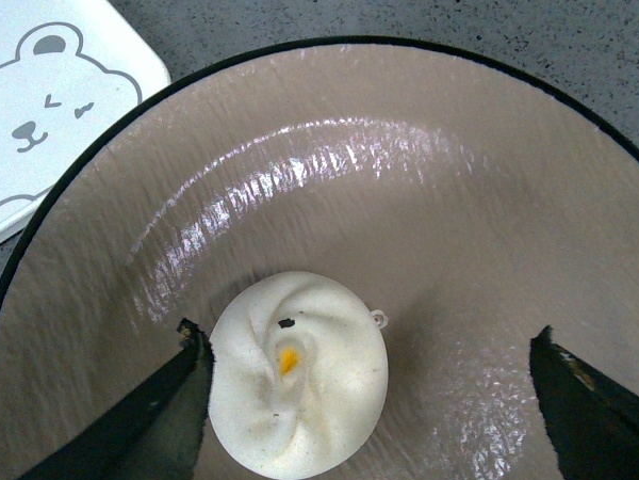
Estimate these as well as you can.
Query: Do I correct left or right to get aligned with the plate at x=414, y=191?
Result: Right
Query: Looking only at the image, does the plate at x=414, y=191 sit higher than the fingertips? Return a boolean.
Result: True
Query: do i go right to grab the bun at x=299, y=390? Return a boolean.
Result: False
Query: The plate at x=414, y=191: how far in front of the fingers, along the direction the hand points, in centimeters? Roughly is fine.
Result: 7 centimeters
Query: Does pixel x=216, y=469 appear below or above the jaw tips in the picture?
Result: Below
